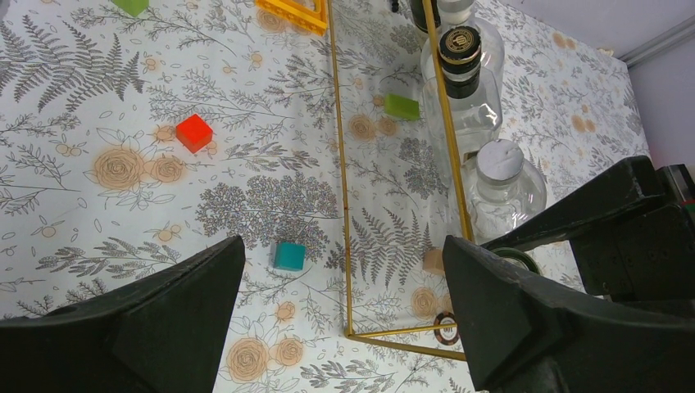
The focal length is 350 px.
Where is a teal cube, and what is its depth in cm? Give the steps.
Pixel: (288, 255)
Edge pixels: (274, 254), (305, 259)
Size in the image = √((305 − 274)² + (259 − 254)²) = 31 px
Actual size ≈ 3.1 cm
Distance from the camera = focal length × actual size ÷ size in the image = 350 × 3.1 ÷ 31 = 35.0 cm
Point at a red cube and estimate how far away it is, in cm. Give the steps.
Pixel: (194, 133)
Edge pixels: (182, 144), (205, 121)
Size in the image = √((205 − 182)² + (144 − 121)²) = 33 px
Actual size ≈ 3.2 cm
Distance from the camera = focal length × actual size ÷ size in the image = 350 × 3.2 ÷ 33 = 33.9 cm
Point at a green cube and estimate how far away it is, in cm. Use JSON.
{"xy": [402, 106], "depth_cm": 49.6}
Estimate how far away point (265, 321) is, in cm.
35.3
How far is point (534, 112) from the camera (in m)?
0.645
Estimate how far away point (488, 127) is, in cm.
30.9
